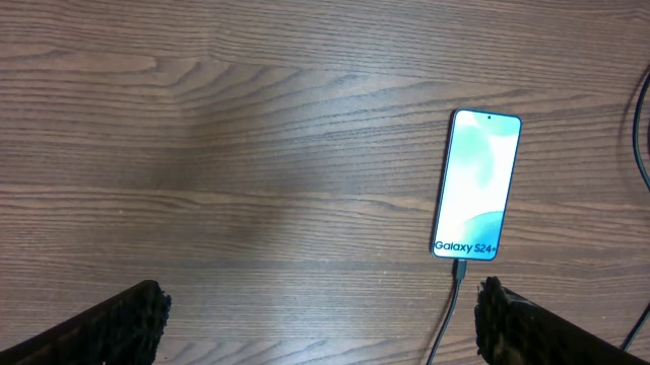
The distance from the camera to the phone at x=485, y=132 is 34cm.
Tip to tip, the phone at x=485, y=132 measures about 16cm.
